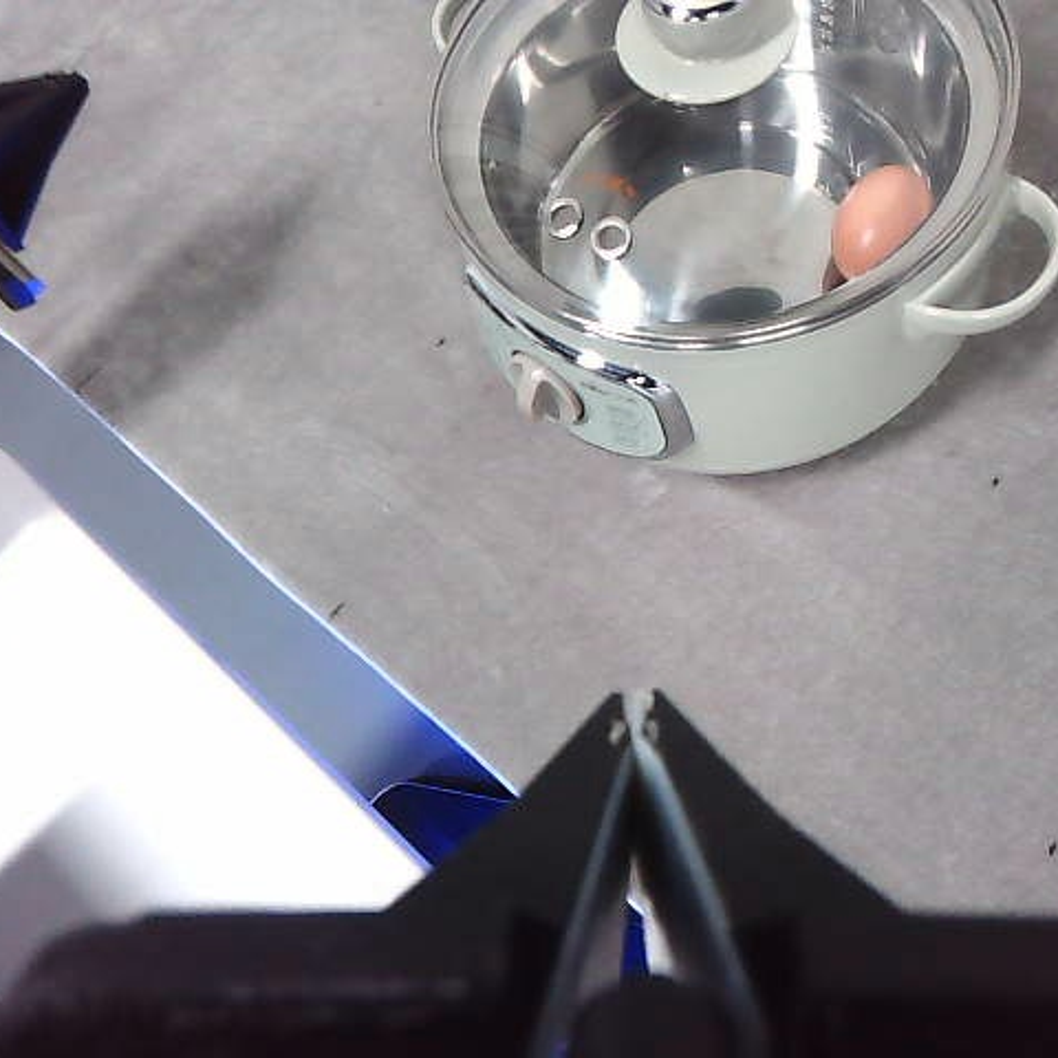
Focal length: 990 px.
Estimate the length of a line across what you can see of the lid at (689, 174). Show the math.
Real size: about 22.5 cm
Edges: (441, 174), (999, 174)
Size in the image = 999 - 441 = 558 px
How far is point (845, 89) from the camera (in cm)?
48.5
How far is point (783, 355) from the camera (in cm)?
37.6
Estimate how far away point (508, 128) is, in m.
0.46
